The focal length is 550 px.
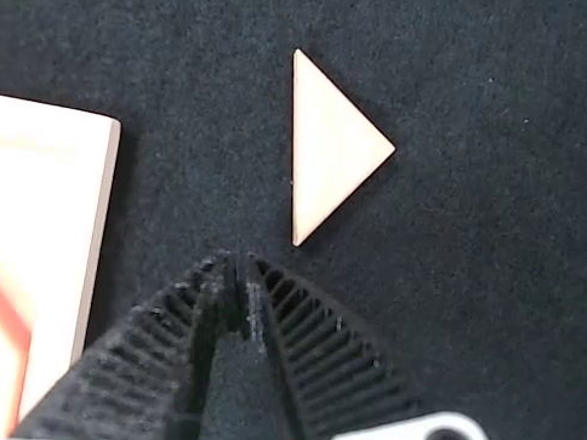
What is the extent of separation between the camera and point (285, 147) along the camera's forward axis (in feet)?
0.473

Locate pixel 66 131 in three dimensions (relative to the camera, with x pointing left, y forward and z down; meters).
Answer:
(0.057, 0.137, -0.022)

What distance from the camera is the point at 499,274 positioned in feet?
0.494

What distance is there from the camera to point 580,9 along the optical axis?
14.8cm

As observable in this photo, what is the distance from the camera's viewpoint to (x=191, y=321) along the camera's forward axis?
107mm

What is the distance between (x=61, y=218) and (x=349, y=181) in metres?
0.075

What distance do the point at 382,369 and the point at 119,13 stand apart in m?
0.108

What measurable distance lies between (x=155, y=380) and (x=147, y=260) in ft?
0.185

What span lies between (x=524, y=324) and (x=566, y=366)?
17mm

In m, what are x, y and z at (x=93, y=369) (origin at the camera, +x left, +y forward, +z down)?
(0.034, 0.093, 0.025)

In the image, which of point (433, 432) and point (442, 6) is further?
point (442, 6)

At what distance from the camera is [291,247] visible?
0.146 metres

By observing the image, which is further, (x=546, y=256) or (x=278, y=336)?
(x=546, y=256)

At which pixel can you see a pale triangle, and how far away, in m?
(331, 149), 0.137 m

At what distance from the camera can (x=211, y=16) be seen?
140mm

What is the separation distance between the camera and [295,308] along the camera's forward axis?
4.50 inches

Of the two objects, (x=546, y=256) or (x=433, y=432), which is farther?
(x=546, y=256)

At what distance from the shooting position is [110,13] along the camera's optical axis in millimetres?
139
